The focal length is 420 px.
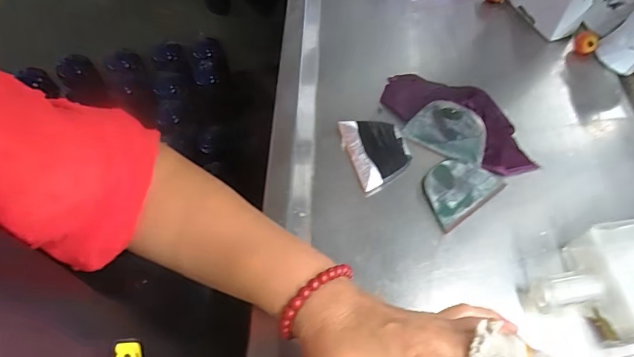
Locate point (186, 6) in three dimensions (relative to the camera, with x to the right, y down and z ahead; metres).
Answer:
(-0.429, -0.577, 1.447)

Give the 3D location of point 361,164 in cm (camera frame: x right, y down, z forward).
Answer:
(4.6, -1.4, 42.7)

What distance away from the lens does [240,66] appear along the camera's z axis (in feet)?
4.758

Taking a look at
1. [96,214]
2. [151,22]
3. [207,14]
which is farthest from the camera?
[151,22]

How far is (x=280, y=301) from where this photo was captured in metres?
0.283

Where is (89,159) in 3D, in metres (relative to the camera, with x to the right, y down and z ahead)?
(-0.141, -0.013, 0.287)

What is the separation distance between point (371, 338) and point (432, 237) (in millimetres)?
167

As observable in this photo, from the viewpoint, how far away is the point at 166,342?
310mm

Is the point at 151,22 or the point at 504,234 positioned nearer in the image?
the point at 504,234

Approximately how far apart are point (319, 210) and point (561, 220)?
239 millimetres

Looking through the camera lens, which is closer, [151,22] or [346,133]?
[346,133]

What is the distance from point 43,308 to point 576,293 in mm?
353

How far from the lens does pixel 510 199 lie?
1.329 feet

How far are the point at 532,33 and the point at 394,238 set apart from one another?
0.362 meters

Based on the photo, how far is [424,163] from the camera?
0.425 meters

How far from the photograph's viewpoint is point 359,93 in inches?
27.22

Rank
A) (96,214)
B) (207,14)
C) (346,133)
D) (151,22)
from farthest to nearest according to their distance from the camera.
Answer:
1. (151,22)
2. (207,14)
3. (346,133)
4. (96,214)

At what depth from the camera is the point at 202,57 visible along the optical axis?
1145 mm

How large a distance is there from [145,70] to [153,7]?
53.9cm

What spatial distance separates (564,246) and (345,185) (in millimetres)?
217

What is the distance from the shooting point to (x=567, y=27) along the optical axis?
0.499 metres

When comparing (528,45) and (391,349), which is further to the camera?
(528,45)

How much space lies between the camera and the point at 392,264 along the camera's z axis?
37.5 cm
